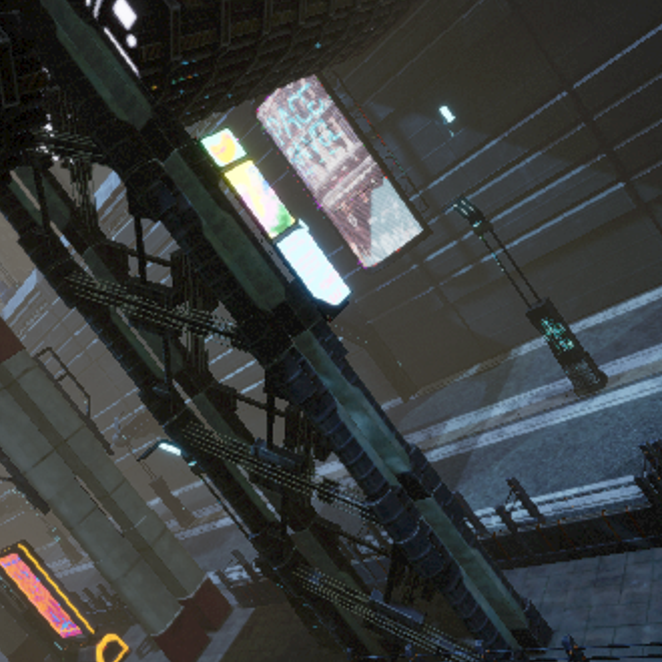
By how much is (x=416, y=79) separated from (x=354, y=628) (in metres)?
15.1

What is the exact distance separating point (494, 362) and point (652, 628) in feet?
43.2

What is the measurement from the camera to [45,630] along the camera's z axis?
20379mm

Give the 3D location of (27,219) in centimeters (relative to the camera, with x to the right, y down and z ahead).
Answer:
(-471, -172, 940)

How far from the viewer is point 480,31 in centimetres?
1841

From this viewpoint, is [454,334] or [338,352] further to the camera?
[454,334]

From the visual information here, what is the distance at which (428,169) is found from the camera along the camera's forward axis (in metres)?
20.8

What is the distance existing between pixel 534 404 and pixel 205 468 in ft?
34.1

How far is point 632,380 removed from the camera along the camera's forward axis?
15.8 m

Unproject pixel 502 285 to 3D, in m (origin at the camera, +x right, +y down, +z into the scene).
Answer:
(5.13, -1.32, 21.53)

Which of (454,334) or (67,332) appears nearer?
(454,334)

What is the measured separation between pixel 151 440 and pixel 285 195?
662 inches

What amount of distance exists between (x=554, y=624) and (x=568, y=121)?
43.2 feet

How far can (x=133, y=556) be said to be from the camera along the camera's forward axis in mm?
15537

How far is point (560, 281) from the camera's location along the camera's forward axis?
68.1 ft

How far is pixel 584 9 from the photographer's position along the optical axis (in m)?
17.6

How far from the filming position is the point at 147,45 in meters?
8.86

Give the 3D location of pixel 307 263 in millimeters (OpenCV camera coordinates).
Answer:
(-421, -980, 9784)

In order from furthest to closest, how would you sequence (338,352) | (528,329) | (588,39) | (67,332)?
(67,332)
(528,329)
(588,39)
(338,352)

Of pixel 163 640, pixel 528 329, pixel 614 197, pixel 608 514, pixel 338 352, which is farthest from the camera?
pixel 528 329

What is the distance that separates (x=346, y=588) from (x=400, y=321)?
46.0ft

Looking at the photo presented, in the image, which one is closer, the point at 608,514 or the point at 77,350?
the point at 608,514

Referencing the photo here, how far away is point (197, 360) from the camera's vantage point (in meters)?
10.5
